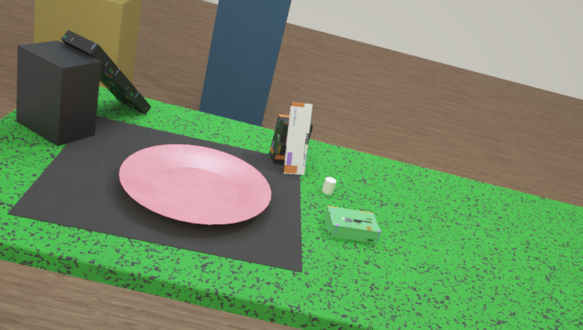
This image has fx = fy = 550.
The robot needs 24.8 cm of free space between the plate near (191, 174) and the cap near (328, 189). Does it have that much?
No

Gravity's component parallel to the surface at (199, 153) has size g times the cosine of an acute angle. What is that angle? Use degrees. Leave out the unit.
71

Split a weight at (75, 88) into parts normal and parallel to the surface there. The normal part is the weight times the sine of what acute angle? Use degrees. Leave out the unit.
0

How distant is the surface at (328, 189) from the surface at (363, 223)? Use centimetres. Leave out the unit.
12.1

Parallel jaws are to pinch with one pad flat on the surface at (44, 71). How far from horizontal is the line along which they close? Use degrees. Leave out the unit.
0

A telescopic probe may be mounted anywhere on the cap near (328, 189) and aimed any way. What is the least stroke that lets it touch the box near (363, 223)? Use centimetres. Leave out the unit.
7.8

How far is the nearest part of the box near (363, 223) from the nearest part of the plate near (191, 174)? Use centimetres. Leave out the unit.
9.3

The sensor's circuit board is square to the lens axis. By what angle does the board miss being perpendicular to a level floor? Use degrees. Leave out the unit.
26

